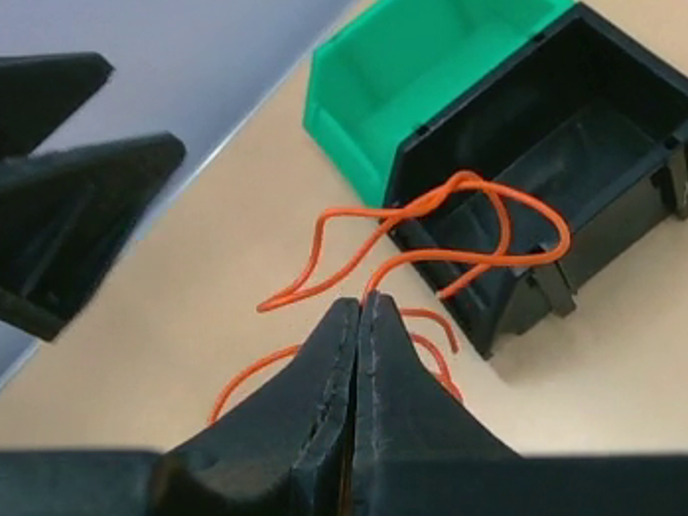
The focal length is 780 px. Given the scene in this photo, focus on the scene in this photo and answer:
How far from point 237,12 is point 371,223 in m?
0.24

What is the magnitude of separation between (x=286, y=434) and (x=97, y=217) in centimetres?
22.1

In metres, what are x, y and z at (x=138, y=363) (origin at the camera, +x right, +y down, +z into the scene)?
(-0.151, 0.078, 0.593)

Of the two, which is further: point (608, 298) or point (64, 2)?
point (64, 2)

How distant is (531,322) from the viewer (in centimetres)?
45.2

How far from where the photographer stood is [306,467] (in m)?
0.07

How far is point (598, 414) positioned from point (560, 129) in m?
0.19

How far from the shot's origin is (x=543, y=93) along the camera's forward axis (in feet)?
1.54

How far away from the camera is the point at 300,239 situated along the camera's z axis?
1.901 ft

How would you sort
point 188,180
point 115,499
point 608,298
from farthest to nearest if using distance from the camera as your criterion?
point 188,180, point 608,298, point 115,499

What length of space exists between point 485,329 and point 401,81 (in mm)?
223

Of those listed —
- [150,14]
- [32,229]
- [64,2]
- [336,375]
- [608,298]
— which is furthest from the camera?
[150,14]

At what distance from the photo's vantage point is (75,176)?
273 millimetres

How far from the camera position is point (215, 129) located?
0.70 m

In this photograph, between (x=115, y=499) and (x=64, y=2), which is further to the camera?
(x=64, y=2)

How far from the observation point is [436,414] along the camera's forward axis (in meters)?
0.09

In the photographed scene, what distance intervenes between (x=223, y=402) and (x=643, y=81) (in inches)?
13.41

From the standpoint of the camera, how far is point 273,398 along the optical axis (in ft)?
0.31

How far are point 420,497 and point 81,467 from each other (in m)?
0.01

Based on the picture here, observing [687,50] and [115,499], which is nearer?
[115,499]

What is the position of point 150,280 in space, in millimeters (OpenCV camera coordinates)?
(-153, 17, 631)

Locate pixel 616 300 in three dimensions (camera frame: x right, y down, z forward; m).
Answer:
(0.158, 0.024, 0.445)

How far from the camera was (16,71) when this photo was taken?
342 millimetres
